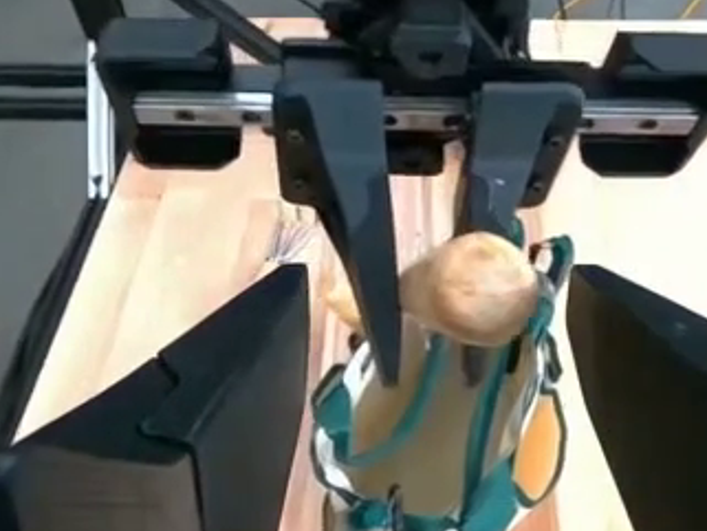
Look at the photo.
Determine the axial distance between the fingertips and the bag at [434, 446]. I need it in cm.
approx. 19.5 centimeters
Before grasping, in my camera's picture, do I need to go up or down to point straight at the bag at [434, 446]?
down
